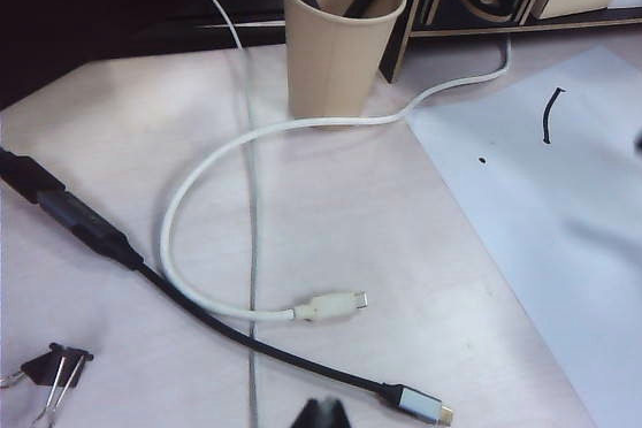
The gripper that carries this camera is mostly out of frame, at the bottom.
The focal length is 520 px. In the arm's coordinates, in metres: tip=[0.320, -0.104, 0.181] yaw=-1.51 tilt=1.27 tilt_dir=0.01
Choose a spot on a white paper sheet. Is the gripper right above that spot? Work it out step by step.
White paper sheet: pixel (614, 250)
Spot straight below the gripper: below the image
Gap right in the image ≈ 0.194 m
Gap up in the image ≈ 0.186 m
Image right, in the arm's axes = (cos(yaw), sin(yaw)) = (cos(-1.51), sin(-1.51)) = (0.061, -0.998)
Image up, in the arm's axes = (-sin(yaw), cos(yaw)) = (0.998, 0.061)
Move = gap right × image right + gap up × image up = 0.194 × (0.061, -0.998) + 0.186 × (0.998, 0.061) = (0.197, -0.182) m
Target = tip + move = (0.320, -0.104) + (0.197, -0.182) = (0.517, -0.286) m
Distance to move = √(0.197² + (-0.182)²) = 0.268 m
Lined up (within 0.02 m)? 0.268 ≥ 0.02, so no
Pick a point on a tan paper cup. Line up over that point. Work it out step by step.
Tan paper cup: pixel (334, 51)
Spot straight below the gripper: below the image
Gap right in the image ≈ -0.008 m
Gap up in the image ≈ 0.240 m
Image right, in the arm's axes = (cos(yaw), sin(yaw)) = (cos(-1.51), sin(-1.51)) = (0.061, -0.998)
Image up, in the arm's axes = (-sin(yaw), cos(yaw)) = (0.998, 0.061)
Move = gap right × image right + gap up × image up = -0.008 × (0.061, -0.998) + 0.240 × (0.998, 0.061) = (0.239, 0.023) m
Target = tip + move = (0.320, -0.104) + (0.239, 0.023) = (0.559, -0.081) m
Distance to move = √(0.239² + 0.023²) = 0.240 m
Lined up to begin with (within 0.02 m)? 0.240 ≥ 0.02, so no
